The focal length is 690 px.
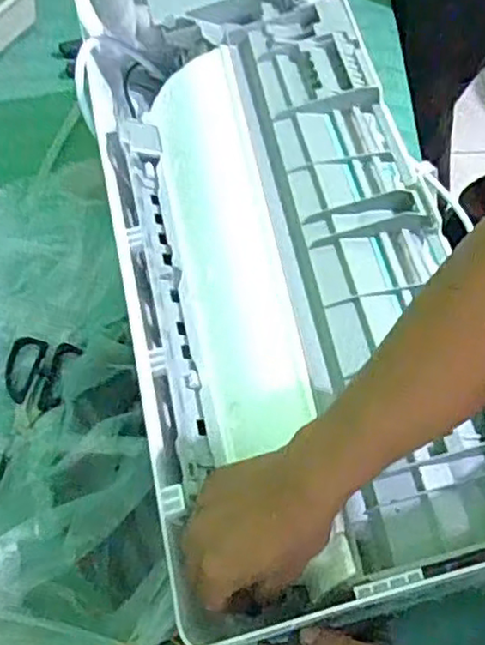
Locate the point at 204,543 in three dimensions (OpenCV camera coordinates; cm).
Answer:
(-2.4, 14.1, 42.7)

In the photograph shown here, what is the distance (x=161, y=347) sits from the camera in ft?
1.978

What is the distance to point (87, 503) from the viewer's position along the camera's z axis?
64.1cm

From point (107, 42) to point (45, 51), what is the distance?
0.849ft

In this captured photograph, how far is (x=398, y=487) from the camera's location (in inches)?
18.37

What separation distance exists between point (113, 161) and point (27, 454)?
303mm

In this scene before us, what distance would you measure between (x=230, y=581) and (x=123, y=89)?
591mm

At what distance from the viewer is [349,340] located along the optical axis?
0.533 meters

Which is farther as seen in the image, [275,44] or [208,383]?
[275,44]

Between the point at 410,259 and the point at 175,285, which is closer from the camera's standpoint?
the point at 410,259

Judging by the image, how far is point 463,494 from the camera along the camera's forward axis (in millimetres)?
455

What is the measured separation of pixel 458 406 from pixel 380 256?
0.768 ft

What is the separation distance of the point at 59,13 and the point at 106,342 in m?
0.519

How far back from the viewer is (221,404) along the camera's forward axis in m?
0.561

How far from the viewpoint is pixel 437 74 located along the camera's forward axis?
3.762ft

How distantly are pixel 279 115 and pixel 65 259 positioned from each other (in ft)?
0.874

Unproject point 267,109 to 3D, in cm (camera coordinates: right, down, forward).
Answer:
(2.6, -20.0, 67.9)

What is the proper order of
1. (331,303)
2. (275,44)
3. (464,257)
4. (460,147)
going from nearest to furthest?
(464,257)
(331,303)
(275,44)
(460,147)

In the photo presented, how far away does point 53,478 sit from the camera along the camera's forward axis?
2.216 ft

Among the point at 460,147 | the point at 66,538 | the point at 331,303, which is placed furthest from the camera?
the point at 460,147

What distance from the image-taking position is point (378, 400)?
0.374 meters

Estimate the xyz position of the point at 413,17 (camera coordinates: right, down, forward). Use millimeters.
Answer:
(272, -475, 1119)

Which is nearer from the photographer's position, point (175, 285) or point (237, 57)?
point (175, 285)
